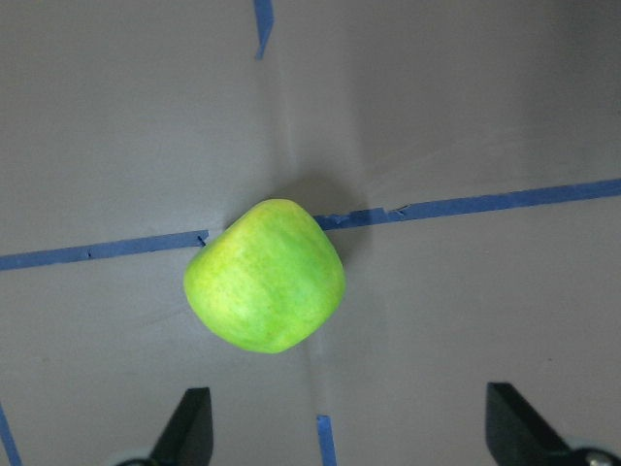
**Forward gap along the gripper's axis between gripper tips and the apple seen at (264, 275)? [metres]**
0.064 meters.

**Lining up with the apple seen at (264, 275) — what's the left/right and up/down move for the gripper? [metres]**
0.036 meters left, then 0.030 meters up.

